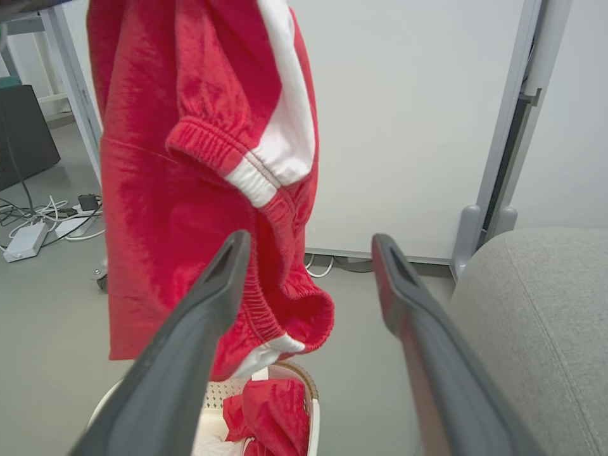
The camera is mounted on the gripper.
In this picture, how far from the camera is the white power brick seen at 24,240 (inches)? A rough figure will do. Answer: Roughly 42 inches.
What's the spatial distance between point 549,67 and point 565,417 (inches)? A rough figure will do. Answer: Roughly 24 inches.
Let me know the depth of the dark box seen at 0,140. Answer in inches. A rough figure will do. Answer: Roughly 59 inches.
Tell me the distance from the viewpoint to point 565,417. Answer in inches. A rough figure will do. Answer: Roughly 9 inches.
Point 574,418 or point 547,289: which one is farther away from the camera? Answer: Point 547,289.
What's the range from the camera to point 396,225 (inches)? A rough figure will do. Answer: Roughly 31 inches.
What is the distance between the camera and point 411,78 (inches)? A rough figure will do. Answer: Roughly 24 inches.
